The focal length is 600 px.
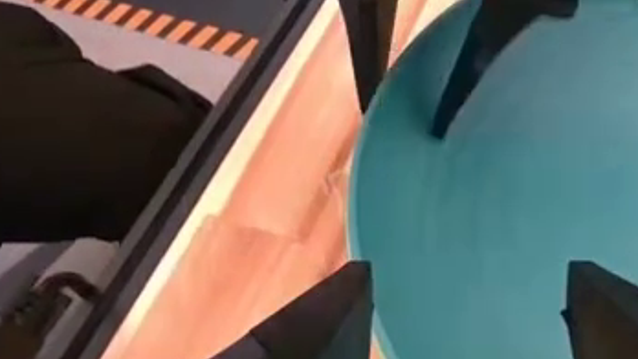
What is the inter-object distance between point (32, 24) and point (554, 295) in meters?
0.562

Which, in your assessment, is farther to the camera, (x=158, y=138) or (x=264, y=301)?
(x=158, y=138)

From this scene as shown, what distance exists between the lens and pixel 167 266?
0.255 m

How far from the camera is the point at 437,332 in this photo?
197mm

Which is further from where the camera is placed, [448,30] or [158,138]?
[158,138]

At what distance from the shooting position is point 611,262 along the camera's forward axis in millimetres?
211

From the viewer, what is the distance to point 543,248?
22.0cm

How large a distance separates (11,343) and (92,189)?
359mm

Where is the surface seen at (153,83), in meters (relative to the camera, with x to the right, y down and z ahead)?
(-0.155, -0.092, 0.594)

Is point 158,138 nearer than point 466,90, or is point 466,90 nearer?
point 466,90

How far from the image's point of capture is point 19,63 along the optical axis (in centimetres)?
56.6

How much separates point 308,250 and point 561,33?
15.0cm

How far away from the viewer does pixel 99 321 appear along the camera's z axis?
9.77 inches

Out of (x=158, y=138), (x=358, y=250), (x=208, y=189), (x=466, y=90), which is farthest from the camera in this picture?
(x=158, y=138)

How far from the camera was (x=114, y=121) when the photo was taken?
0.553 meters

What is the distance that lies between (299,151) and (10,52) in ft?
1.339

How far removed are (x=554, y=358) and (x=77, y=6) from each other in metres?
1.645

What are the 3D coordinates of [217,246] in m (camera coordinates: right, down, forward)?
(-0.041, 0.028, 0.256)

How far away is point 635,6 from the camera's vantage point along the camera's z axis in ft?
0.826

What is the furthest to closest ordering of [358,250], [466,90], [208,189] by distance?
[208,189] → [466,90] → [358,250]

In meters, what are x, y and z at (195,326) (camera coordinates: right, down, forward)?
(-0.046, 0.057, 0.238)

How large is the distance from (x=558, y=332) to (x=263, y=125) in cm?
16.2

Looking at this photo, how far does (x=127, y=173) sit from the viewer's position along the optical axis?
55.1cm
